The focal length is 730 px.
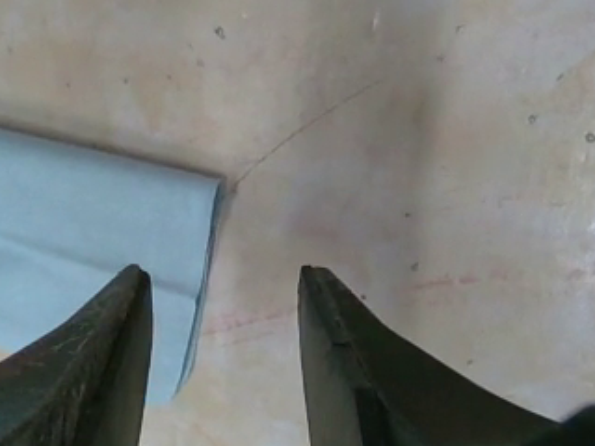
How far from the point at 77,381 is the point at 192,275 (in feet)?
0.327

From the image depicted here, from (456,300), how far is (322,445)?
72 millimetres

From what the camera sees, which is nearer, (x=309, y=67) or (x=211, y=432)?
(x=309, y=67)

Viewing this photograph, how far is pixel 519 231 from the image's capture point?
0.551ft

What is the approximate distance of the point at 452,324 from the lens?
6.97 inches

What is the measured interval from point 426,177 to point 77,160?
3.46 inches

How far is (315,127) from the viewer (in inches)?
6.74

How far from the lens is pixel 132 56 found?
0.577ft

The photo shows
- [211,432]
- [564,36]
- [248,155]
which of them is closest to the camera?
[564,36]

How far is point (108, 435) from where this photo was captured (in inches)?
3.74

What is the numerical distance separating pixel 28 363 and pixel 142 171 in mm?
94

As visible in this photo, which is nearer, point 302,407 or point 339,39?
point 339,39

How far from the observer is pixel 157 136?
0.592ft

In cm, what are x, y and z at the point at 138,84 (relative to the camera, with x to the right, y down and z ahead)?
(-4.0, -3.4, 17.8)

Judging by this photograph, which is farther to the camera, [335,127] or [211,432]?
[211,432]

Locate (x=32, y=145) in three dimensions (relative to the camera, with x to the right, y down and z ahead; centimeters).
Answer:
(-6.9, -2.0, 18.6)

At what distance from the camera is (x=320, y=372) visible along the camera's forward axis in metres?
0.114

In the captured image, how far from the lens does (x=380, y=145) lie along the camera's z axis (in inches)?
6.67

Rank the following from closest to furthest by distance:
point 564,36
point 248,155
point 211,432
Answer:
point 564,36 < point 248,155 < point 211,432

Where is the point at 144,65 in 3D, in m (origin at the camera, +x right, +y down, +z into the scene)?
(-0.038, -0.039, 0.176)

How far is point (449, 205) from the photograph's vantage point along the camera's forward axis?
0.170 m

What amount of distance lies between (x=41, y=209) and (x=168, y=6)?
0.064 m
